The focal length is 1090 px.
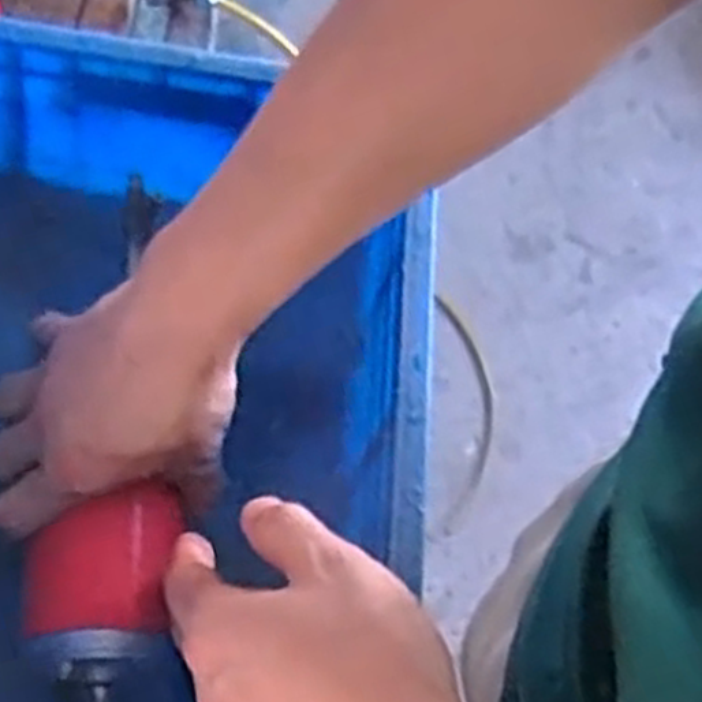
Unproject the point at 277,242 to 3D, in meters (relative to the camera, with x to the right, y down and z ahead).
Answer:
(-0.030, -0.044, 0.445)

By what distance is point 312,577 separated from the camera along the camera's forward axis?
37.7 cm

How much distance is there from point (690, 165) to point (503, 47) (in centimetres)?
145.3

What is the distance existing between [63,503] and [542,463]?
112.9 cm

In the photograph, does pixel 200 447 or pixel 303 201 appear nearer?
pixel 303 201

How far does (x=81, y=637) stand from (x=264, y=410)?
0.174 m

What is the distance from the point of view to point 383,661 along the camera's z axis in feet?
1.142

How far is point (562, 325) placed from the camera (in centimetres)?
165.8

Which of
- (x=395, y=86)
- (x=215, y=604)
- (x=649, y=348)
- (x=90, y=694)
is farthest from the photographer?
(x=649, y=348)

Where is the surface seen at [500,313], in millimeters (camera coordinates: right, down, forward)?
(214, -55, 1641)

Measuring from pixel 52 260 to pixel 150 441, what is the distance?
185 millimetres

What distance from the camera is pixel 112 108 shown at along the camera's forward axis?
23.87 inches

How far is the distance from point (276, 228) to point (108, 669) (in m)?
0.212

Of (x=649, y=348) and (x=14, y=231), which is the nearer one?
(x=14, y=231)

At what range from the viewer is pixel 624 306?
1710mm

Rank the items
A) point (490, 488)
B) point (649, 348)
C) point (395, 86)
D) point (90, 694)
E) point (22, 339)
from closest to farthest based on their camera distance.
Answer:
point (395, 86) → point (90, 694) → point (22, 339) → point (490, 488) → point (649, 348)

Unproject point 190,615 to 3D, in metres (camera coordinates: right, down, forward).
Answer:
(-0.058, 0.095, 0.388)

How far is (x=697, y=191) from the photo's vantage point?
1780 mm

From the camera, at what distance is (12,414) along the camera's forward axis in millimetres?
518

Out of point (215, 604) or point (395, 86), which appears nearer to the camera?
point (215, 604)

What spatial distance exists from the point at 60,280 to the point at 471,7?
308 millimetres

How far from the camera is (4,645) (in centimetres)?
51.1

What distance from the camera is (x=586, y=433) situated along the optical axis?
62.87 inches
